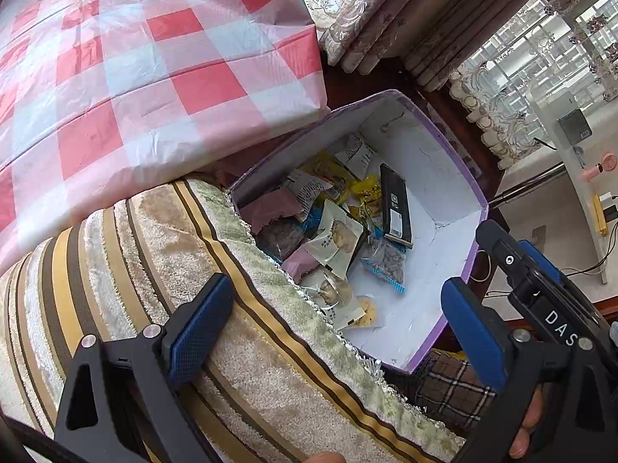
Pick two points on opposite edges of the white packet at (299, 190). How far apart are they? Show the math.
Physical span ≈ 4.3 cm
Endpoints: (285, 179), (313, 201)
Apparent span = √((313 − 285)² + (201 − 179)²) = 36 px
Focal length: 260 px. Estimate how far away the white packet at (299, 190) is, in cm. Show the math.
Distance = focal length × physical span ÷ apparent span = 260 × 4.3 ÷ 36 = 31.1 cm
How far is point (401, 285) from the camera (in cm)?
34.9
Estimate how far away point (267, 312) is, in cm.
10.7
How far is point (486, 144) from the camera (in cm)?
150.5
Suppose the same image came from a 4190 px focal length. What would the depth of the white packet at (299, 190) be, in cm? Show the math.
Distance = focal length × physical span ÷ apparent span = 4190 × 4.3 ÷ 36 = 500.5 cm
